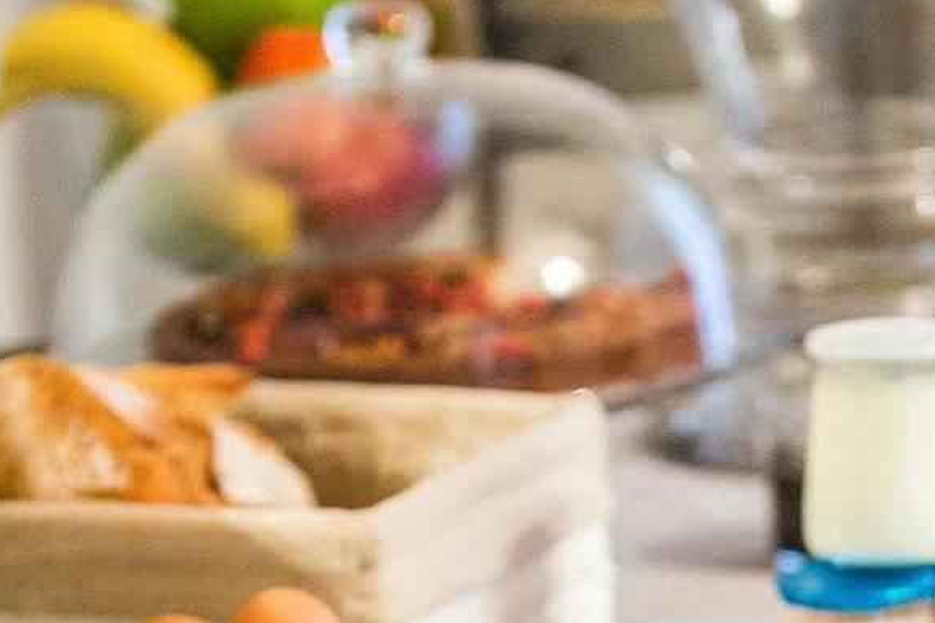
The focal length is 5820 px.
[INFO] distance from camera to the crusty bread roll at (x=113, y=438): 7 feet
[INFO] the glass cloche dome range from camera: 8 feet
